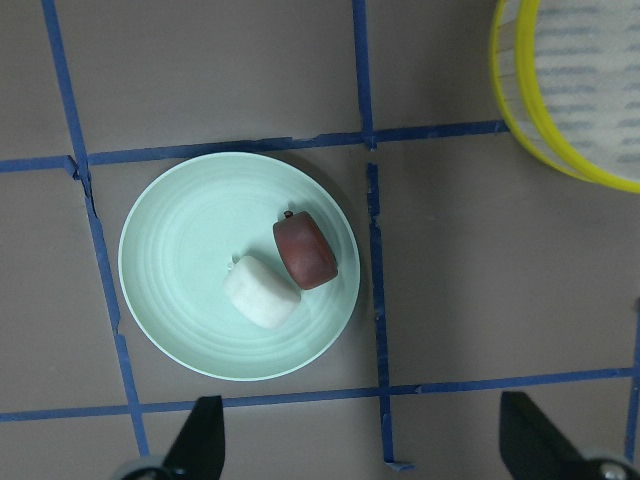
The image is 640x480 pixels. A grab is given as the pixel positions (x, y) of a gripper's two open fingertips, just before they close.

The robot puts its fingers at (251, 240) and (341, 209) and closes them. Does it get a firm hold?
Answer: No

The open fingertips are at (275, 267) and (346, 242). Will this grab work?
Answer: Yes

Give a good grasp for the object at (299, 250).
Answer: [[273, 257], [337, 229]]

